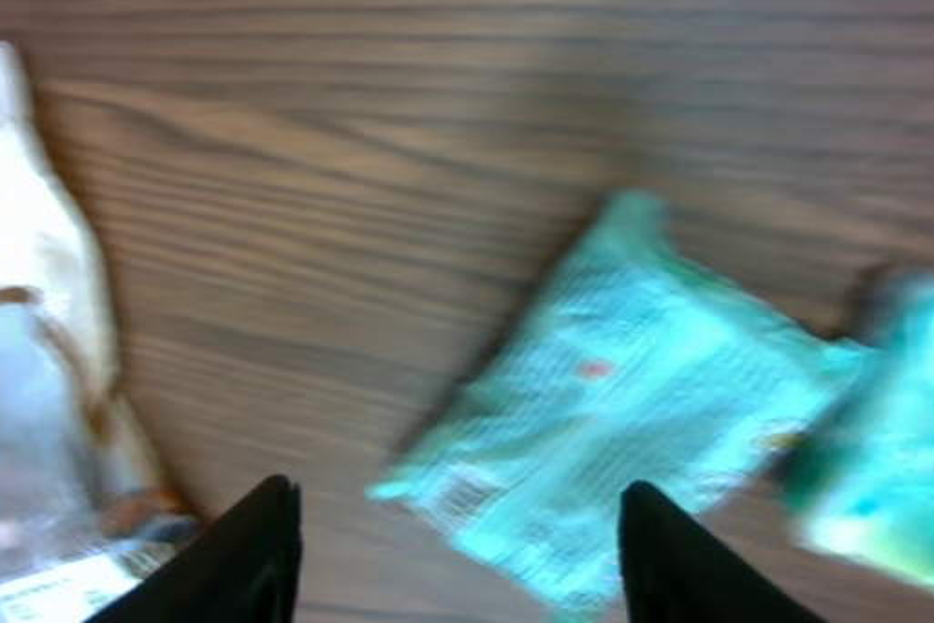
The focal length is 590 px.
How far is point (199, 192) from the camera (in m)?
0.19
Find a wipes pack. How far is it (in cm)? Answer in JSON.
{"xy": [927, 483], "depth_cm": 14.1}
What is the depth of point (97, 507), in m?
0.19
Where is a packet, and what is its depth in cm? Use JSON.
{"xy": [656, 383], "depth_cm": 14.1}
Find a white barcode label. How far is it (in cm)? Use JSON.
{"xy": [62, 594], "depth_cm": 19.4}
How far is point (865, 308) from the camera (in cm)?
15.9
